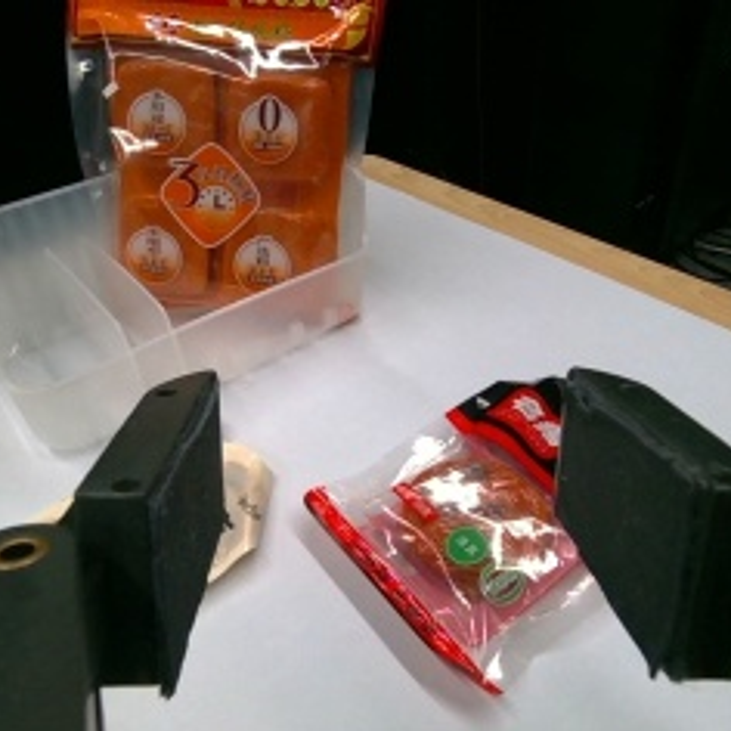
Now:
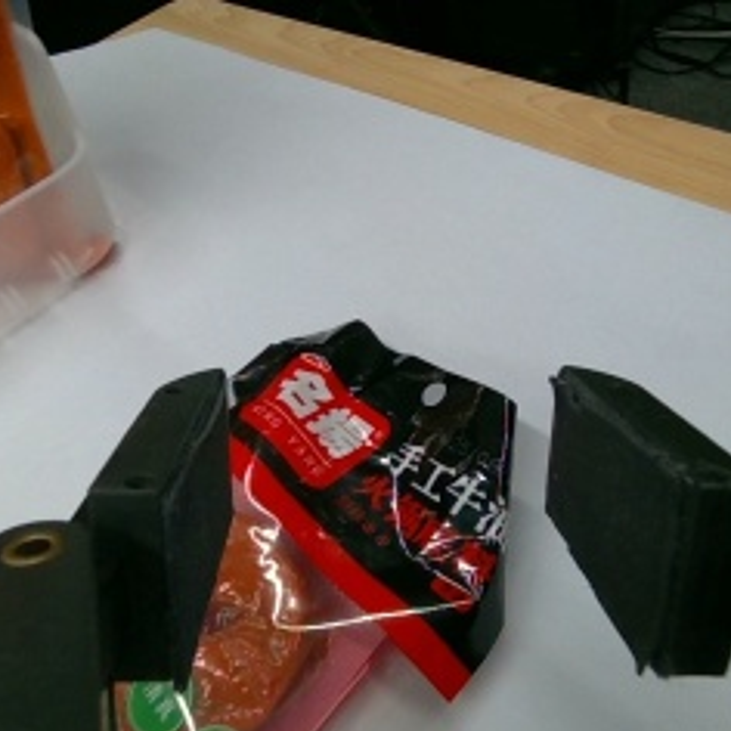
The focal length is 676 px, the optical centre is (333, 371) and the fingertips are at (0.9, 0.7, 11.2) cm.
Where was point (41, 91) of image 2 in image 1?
[348, 205]
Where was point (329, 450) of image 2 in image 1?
[548, 441]
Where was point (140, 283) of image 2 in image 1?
[377, 337]
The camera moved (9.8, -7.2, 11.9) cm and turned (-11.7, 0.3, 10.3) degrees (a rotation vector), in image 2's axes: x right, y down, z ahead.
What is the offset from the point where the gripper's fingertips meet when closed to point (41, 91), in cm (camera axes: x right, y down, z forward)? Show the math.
Same point in image 1: (348, 205)
Lens distortion: small
With the camera's turn undone = (348, 205) rotated by (11.7, -0.3, -10.3) degrees = (300, 50)
Shift in x = 300 - 41 = 259 px
Pixels from centre = 300 - 333 = -33 px
Depth = (focal length × move right - pixels from centre × move ahead) / shift = (676 × 9.8 - (-33) × 11.9) / 259 = (6624.8 - (-392.7)) / 259 = 7017.5 / 259 = 27.1 cm
Right of the camera = (x - centre x) × depth / focal length = (41 - 333) × 27.1 / 676 = -11.7 cm
Down from the camera = (y - centre y) × depth / focal length = (91 - 371) × 27.1 / 676 = -11.2 cm
From the fingertips = (right, down, depth) - fingertips = (-11.7, -11.2, 27.1) - (0.9, 0.7, 11.2) = (-12.6, -11.9, 15.9) cm
Is that point where the fingertips would close? no
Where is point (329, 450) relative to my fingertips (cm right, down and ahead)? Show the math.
Same point in image 1: (548, 441)
Lens distortion: small
With the camera's turn undone = (548, 441) rotated by (11.7, -0.3, -10.3) degrees = (542, 264)
Shift in x = 542 - 329 = 213 px
Pixels from centre = 542 - 333 = 209 px
Depth = (focal length × move right - pixels from centre × move ahead) / shift = (676 × 9.8 - 209 × 11.9) / 213 = (6624.8 - 2487.1) / 213 = 4137.7 / 213 = 19.4 cm
Right of the camera = (x - centre x) × depth / focal length = (329 - 333) × 19.4 / 676 = -0.1 cm
Down from the camera = (y - centre y) × depth / focal length = (450 - 371) × 19.4 / 676 = 2.3 cm
From the fingertips = (right, down, depth) - fingertips = (-0.1, 2.3, 19.4) - (0.9, 0.7, 11.2) = (-1.0, 1.6, 8.2) cm
Is that point where the fingertips would close? no
